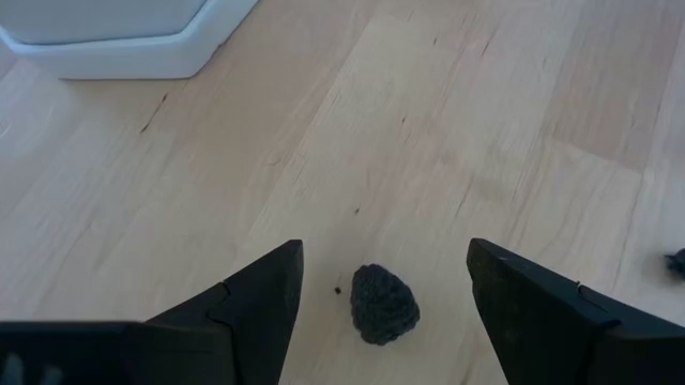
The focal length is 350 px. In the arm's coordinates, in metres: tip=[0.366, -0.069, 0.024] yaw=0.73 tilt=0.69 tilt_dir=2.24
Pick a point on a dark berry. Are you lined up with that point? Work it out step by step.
Dark berry: pixel (384, 305)
Where the gripper would land if it went straight down: (369, 266)
Gap right in the image ≈ 0.004 m
Gap up in the image ≈ -0.013 m
Image right, in the arm's axes = (cos(yaw), sin(yaw)) = (cos(0.73), sin(0.73)) = (0.745, 0.667)
Image up, in the arm's axes = (-sin(yaw), cos(yaw)) = (-0.667, 0.745)
Move = gap right × image right + gap up × image up = 0.004 × (0.745, 0.667) + (-0.013) × (-0.667, 0.745) = (0.012, -0.007) m
Target = tip + move = (0.366, -0.069) + (0.012, -0.007) = (0.378, -0.076) m
Length of the move = √(0.012² + (-0.007)²) = 0.014 m
Lined up (within 0.02 m)? 0.014 < 0.02, so yes
